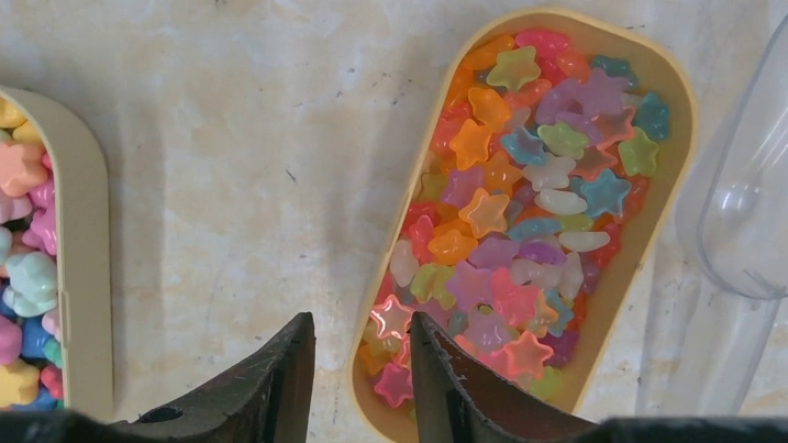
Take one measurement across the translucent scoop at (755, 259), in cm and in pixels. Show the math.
True size ≈ 17.7 cm
Edge pixels: (744, 397), (773, 34)
Size in pixels = √((773 - 744)² + (397 - 34)²) = 364 px
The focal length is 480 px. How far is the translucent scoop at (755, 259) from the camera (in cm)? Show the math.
Distance from the camera = focal length · true size / size in pixels = 480 · 17.7 / 364 = 23.3 cm
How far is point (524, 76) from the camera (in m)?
0.19
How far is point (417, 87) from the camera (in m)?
0.22
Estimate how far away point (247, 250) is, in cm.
23.6
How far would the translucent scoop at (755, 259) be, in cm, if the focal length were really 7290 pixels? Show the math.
Distance from the camera = focal length · true size / size in pixels = 7290 · 17.7 / 364 = 354.5 cm
